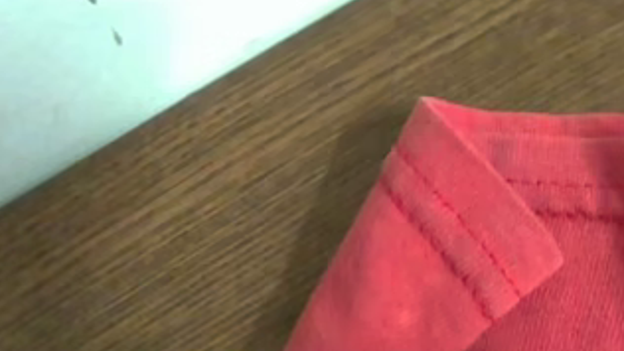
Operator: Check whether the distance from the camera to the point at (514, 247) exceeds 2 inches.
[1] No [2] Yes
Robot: [2]
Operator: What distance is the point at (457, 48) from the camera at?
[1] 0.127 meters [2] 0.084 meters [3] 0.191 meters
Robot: [1]
